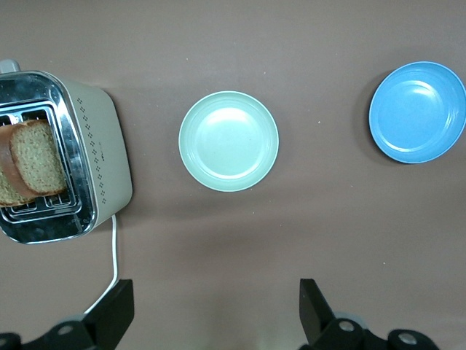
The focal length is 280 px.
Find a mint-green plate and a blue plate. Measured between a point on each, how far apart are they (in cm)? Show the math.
Mint-green plate: pixel (228, 133), depth ≈ 57.5 cm
Blue plate: pixel (418, 106), depth ≈ 56.9 cm
Gap in the image plane ≈ 38.9 cm
Depth gap = 57.5 − 56.9 = 0.6 cm
Straight-line distance = √(gap in the image plane² + depth gap²) = √(38.9² + 0.6²) = 38.9 cm
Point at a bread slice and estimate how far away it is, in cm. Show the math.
Pixel: (30, 160)
Edge pixels: (21, 123), (38, 196)
Size in the image = √((38 − 21)² + (196 − 123)²) = 75 px
Real size ≈ 10.0 cm
Depth = focal length × real size / size in the image = 280 × 10.0 / 75 = 37.3 cm
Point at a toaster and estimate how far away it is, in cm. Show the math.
Pixel: (80, 112)
Edge pixels: (66, 79), (66, 238)
Size in the image = 238 − 79 = 159 px
Real size ≈ 23.9 cm
Depth = focal length × real size / size in the image = 280 × 23.9 / 159 = 42.1 cm
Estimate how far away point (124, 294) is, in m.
0.139
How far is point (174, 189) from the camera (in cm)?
60.1
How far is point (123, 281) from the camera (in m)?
0.151
